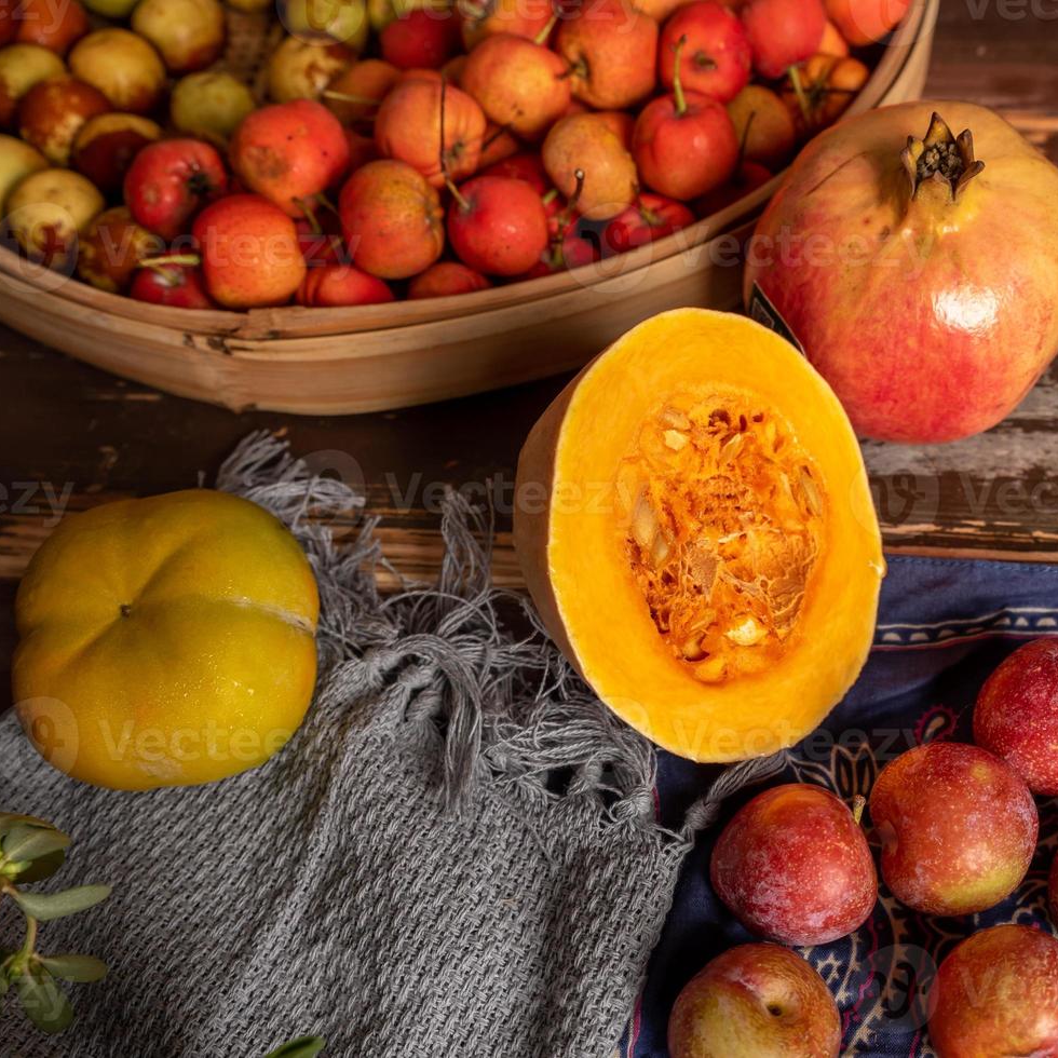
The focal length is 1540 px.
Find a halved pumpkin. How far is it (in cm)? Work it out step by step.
Pixel: (702, 534)
Edge pixels: (658, 316), (753, 754)
Apparent size = sqrt((753 - 658)**2 + (754 - 316)**2) = 448 px
Actual size ~ 11.8 cm
Depth = focal length * actual size / apparent size = 1540 * 11.8 / 448 = 40.6 cm
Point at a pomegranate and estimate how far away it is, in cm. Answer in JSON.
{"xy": [925, 269], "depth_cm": 41.2}
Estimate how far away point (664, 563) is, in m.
0.412
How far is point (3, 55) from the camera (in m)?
0.537
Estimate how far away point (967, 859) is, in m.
0.376
